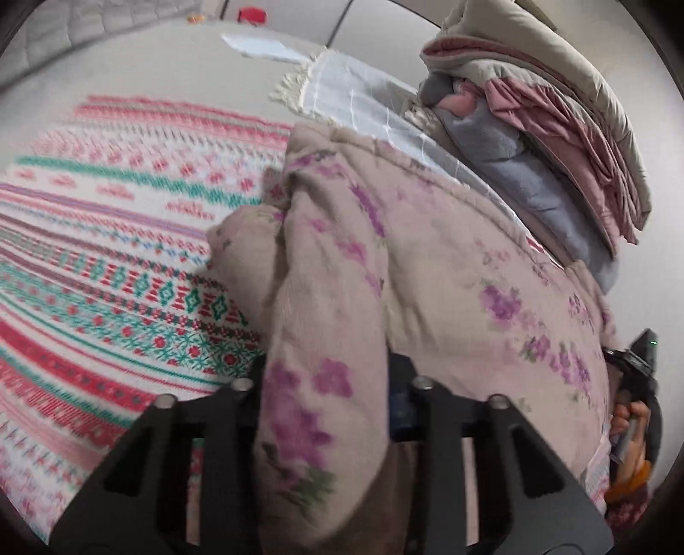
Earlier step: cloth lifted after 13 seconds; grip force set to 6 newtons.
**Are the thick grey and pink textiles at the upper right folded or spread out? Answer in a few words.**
Folded and stacked

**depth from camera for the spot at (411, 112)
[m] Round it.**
0.45 meters

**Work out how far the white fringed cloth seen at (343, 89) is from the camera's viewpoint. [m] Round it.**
0.46 meters

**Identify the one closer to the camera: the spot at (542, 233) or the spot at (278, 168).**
the spot at (278, 168)

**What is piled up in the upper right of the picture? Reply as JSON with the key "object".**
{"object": "stack of folded bedding"}

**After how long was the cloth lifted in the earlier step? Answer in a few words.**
13 seconds

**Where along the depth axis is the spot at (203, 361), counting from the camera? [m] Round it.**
0.13 meters

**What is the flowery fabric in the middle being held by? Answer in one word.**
Gripper

